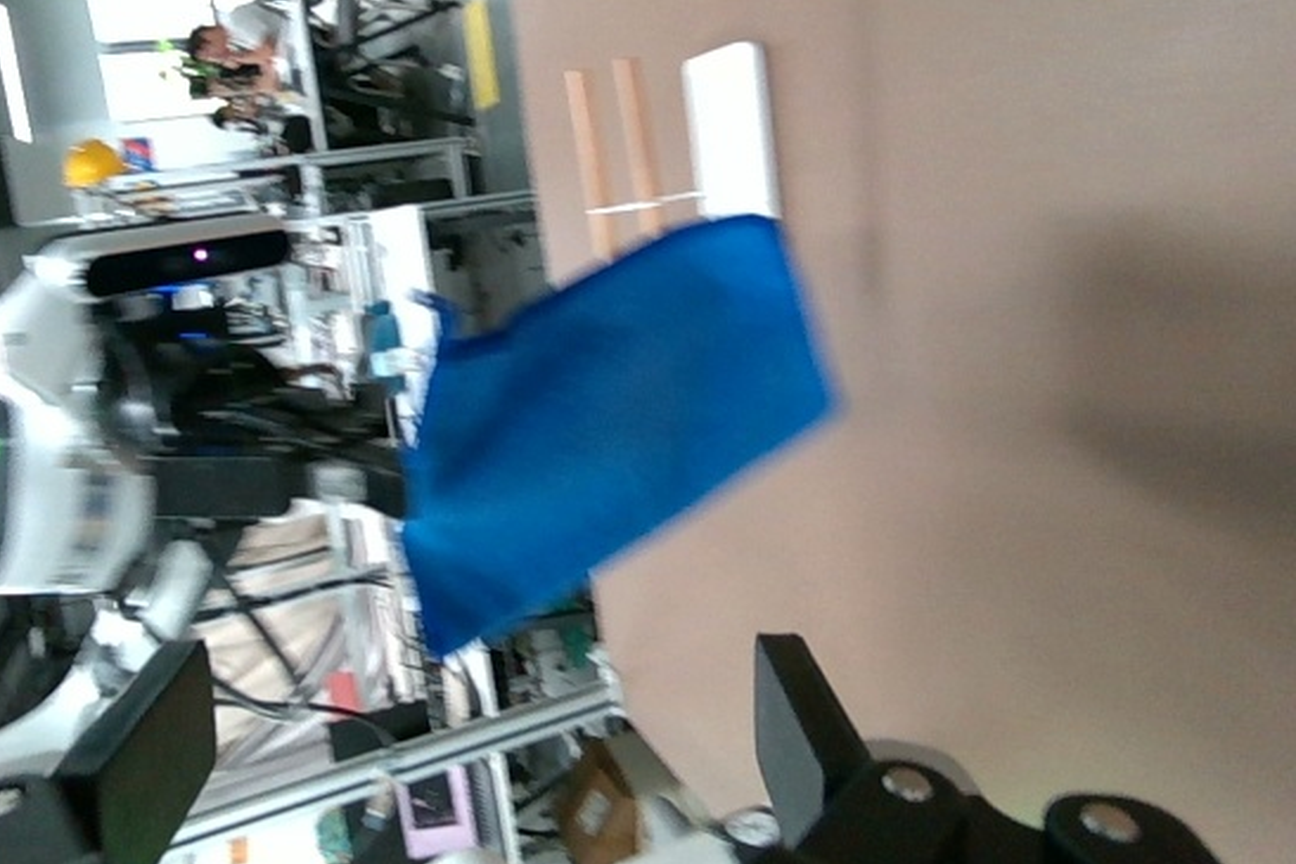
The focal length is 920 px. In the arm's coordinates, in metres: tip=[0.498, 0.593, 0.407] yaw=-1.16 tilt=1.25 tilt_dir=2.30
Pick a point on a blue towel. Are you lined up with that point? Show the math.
Blue towel: at (581, 422)
Where the gripper would land if lowered straight down: right of the image
Error right in the image: about -0.162 m
Error up in the image: about -0.059 m
Image right, in the arm's axes = (cos(yaw), sin(yaw)) = (cos(-1.16), sin(-1.16)) = (0.399, -0.917)
Image up, in the arm's axes = (-sin(yaw), cos(yaw)) = (0.917, 0.399)
Move = error right * image right + error up * image up = -0.162 * (0.399, -0.917) + (-0.059) * (0.917, 0.399) = (-0.119, 0.125) m
Target = tip + move = (0.498, 0.593) + (-0.119, 0.125) = (0.379, 0.718) m
Distance to move = sqrt((-0.119)^2 + 0.125^2) = 0.173 m
Lined up (within 0.02 m)? 0.173 >= 0.02, so no
